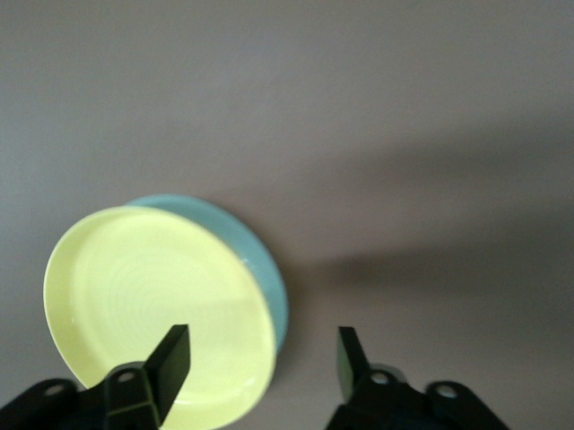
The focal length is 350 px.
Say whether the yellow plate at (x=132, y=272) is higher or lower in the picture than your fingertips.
higher
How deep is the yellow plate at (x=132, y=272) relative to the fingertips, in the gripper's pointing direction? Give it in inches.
4.5 in
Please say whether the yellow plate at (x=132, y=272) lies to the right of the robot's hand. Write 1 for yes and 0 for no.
0
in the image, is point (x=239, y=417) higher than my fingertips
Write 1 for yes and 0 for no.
0
